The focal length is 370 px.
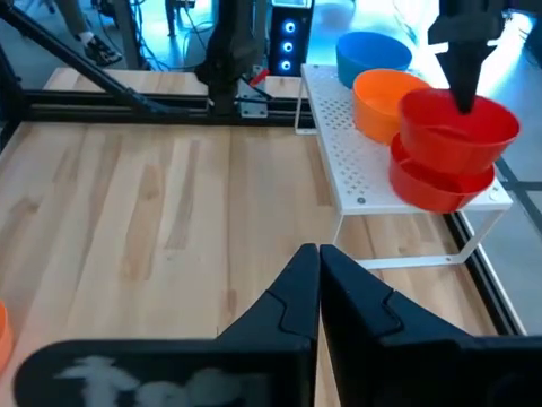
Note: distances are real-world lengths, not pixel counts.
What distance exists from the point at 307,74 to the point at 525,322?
1397 mm

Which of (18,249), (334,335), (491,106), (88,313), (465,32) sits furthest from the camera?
(18,249)

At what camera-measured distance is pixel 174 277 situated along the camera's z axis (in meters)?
0.492

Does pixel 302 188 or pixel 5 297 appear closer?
pixel 5 297

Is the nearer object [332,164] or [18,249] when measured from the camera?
[332,164]

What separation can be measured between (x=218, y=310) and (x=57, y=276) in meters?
0.212

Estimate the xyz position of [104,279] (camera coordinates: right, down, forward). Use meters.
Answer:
(-0.213, 0.098, 0.484)

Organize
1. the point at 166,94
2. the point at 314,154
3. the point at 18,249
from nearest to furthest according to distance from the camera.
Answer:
the point at 18,249
the point at 314,154
the point at 166,94

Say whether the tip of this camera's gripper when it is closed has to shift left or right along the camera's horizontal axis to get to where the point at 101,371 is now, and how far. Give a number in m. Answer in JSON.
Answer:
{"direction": "left", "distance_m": 0.032}

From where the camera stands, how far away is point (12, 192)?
0.570 metres

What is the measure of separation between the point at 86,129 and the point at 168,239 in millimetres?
299

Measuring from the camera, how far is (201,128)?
2.307 feet

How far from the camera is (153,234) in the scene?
0.535m

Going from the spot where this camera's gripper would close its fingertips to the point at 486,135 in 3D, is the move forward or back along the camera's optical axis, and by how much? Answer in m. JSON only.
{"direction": "forward", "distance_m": 0.279}

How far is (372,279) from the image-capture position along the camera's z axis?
0.267ft

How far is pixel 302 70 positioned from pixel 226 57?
126 millimetres

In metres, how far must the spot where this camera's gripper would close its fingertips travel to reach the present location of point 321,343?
0.371

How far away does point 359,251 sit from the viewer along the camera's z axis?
53.7cm

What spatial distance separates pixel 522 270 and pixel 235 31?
1604mm

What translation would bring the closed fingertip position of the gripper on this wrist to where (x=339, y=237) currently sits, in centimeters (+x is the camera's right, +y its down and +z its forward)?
(8.7, 3.4, 44.4)

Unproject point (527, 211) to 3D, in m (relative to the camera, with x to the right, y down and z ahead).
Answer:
(1.303, 0.043, 1.784)

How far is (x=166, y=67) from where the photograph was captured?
234.0 cm

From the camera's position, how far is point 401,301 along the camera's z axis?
0.071m

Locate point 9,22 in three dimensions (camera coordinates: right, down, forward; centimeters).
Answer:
(-38.1, -26.5, 55.4)

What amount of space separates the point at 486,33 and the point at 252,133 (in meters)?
0.457

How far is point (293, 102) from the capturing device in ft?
2.466

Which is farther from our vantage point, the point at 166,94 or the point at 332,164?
the point at 166,94
